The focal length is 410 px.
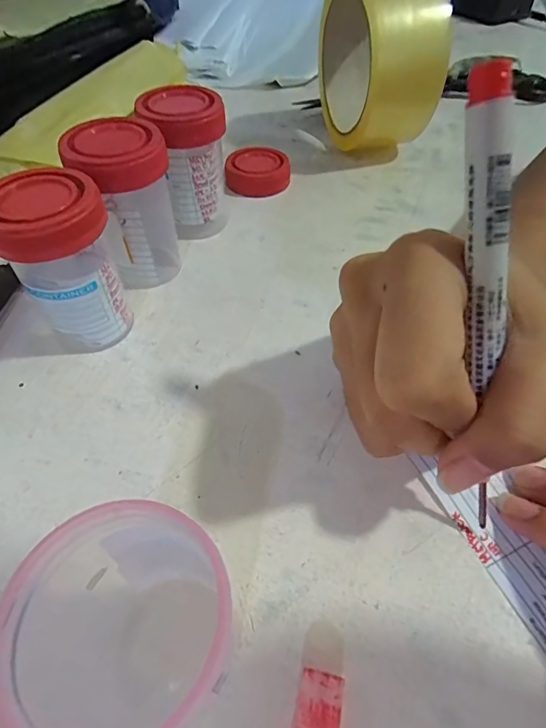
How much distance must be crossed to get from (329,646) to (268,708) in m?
0.02

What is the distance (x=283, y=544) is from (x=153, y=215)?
0.15 meters

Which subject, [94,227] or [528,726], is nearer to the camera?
[528,726]

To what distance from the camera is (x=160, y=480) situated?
0.502 ft

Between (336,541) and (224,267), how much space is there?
0.499 ft

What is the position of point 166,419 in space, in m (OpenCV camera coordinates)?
(-0.044, 0.023, 0.169)

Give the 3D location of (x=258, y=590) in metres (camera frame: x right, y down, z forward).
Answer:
(-0.005, 0.072, 0.131)

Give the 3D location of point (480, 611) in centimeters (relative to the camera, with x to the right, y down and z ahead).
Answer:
(6.4, 7.7, 12.8)

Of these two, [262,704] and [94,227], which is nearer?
[262,704]

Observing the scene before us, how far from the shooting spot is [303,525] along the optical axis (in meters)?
0.14

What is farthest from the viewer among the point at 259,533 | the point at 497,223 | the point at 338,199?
the point at 338,199

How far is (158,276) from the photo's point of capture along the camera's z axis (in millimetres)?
215

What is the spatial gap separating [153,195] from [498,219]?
14.5cm

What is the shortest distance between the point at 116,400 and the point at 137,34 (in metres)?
0.31

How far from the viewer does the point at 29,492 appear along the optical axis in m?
0.15

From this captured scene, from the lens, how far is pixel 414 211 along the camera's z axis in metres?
0.27

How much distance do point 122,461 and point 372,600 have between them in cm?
10.0

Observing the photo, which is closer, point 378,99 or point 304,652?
point 304,652

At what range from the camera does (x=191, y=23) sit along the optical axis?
698mm

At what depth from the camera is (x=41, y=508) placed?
0.15 m

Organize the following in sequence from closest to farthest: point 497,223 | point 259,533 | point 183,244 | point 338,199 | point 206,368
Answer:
point 497,223 → point 259,533 → point 206,368 → point 183,244 → point 338,199

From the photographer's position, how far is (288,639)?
0.12 m

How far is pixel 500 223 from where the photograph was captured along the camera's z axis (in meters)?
0.10
